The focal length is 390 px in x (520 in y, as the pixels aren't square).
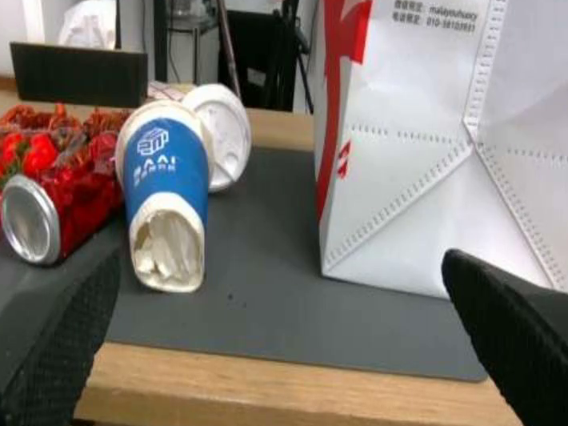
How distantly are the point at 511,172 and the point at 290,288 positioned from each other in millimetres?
169

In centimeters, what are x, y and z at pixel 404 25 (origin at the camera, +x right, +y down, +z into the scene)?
(8.0, -9.4, 27.2)

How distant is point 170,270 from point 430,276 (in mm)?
199

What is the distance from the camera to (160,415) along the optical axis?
208 mm

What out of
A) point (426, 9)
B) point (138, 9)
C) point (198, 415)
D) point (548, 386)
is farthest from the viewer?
point (138, 9)

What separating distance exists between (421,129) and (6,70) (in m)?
0.840

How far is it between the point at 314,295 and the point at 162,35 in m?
1.276

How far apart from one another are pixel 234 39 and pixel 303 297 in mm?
2630

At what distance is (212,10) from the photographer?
2470 millimetres

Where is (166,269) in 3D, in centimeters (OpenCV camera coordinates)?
(-8.7, 3.2, 27.8)

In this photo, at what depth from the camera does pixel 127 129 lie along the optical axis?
34.0 cm

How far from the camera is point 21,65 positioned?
2.224ft

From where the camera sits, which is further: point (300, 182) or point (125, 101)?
point (125, 101)

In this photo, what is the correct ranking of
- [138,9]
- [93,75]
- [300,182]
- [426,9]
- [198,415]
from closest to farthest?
[198,415], [426,9], [300,182], [93,75], [138,9]

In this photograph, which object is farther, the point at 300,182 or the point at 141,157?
the point at 300,182

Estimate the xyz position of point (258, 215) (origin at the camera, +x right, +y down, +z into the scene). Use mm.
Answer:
(-27, 2, 402)

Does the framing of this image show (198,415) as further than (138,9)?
No

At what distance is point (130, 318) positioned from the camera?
0.833 ft

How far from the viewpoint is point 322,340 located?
0.841ft

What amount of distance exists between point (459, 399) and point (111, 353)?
0.210 meters

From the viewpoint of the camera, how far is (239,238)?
1.180 ft

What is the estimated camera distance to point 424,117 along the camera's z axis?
284 mm

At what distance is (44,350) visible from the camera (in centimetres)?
7.6
